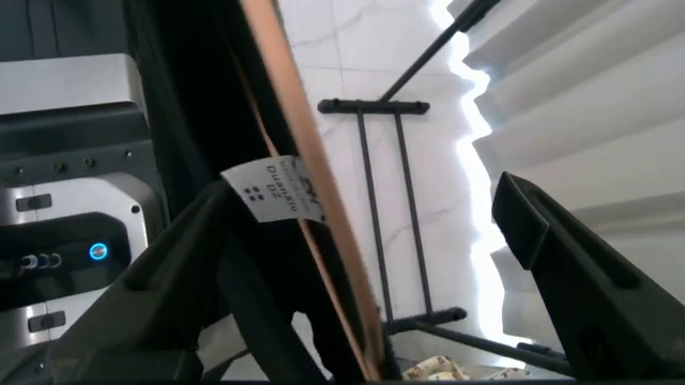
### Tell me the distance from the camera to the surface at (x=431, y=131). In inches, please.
About 47.9 inches.

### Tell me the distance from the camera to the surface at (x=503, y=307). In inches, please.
About 45.9 inches.

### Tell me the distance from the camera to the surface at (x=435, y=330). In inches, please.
About 36.6 inches.

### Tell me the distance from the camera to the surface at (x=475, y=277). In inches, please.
About 45.7 inches.

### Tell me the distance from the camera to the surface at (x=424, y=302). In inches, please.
About 43.5 inches.

